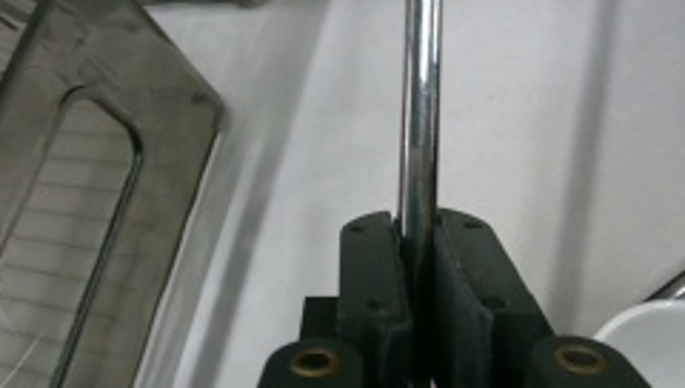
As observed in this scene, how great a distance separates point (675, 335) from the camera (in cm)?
11.9

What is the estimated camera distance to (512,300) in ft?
0.242

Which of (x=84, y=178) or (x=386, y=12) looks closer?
(x=84, y=178)

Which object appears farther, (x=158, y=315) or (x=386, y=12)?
(x=386, y=12)

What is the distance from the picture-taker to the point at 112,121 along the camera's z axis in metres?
0.158

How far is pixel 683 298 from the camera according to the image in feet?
0.463

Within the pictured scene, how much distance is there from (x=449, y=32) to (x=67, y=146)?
11.5 centimetres

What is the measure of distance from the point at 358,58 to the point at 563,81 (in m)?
0.064

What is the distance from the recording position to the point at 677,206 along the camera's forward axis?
0.492ft

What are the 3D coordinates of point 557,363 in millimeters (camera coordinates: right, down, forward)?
(23, 18, 65)

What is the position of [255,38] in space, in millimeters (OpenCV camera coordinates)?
(-30, -54, 218)

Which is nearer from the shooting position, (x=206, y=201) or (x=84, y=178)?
(x=84, y=178)

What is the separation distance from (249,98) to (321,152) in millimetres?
36

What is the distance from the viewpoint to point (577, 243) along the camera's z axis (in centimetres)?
15.4

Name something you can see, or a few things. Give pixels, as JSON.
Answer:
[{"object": "thin metal chopstick", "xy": [418, 61]}]

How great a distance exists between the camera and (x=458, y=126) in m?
0.178

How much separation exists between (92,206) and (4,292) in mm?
30

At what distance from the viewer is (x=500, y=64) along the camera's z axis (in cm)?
18.2
